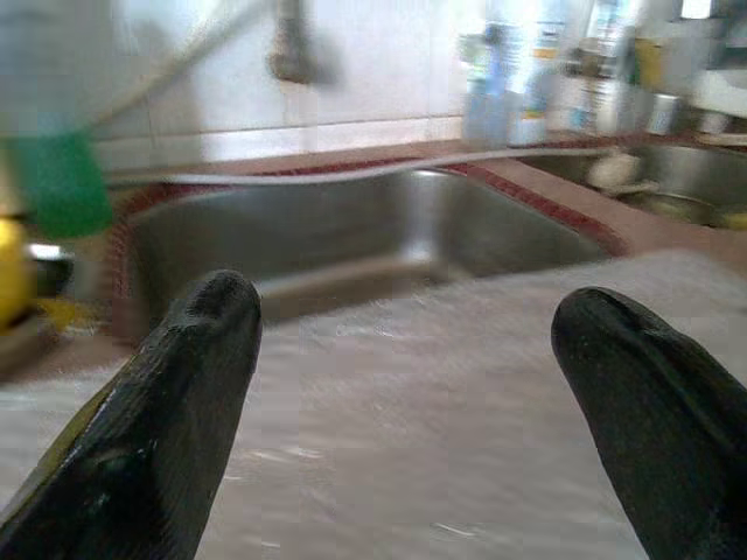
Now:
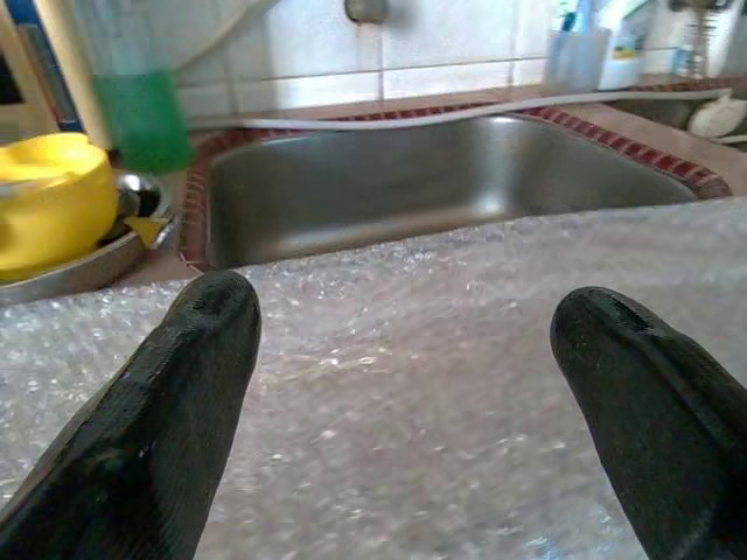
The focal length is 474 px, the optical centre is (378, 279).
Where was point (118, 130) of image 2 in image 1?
[28, 192]
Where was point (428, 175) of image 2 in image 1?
[357, 226]
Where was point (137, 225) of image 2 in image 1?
[47, 303]
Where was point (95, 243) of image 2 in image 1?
[4, 323]
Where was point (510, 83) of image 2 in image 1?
[429, 139]
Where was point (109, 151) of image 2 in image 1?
[16, 215]
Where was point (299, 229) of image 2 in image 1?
hidden
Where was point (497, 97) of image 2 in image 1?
[419, 152]
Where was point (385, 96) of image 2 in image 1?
[311, 150]
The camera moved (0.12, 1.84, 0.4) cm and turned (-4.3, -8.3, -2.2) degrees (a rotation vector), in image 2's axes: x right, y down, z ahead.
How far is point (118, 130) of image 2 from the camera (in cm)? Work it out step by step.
Match in image 1: (28, 192)
Lens distortion: small
Corrected for the turn = (28, 192) rotated by (4.3, 8.3, 2.2) degrees = (124, 153)
Shift in y = 153 - 130 = 23 px
Pixels from centre = 153 - 279 = -126 px
Depth = (focal length · move down - pixels from centre · move ahead) / shift = (474 · 1.84 - (-126) · 0.4) / 23 = (872.16 - (-50.4)) / 23 = 922.56 / 23 = 40.1 cm
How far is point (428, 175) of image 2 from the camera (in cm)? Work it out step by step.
Match in image 1: (357, 226)
Lens distortion: small
Corrected for the turn = (357, 226) rotated by (4.3, 8.3, 2.2) degrees = (429, 190)
Shift in y = 190 - 175 = 15 px
Pixels from centre = 190 - 279 = -89 px
Depth = (focal length · move down - pixels from centre · move ahead) / shift = (474 · 1.84 - (-89) · 0.4) / 15 = (872.16 - (-35.6)) / 15 = 907.76 / 15 = 60.5 cm
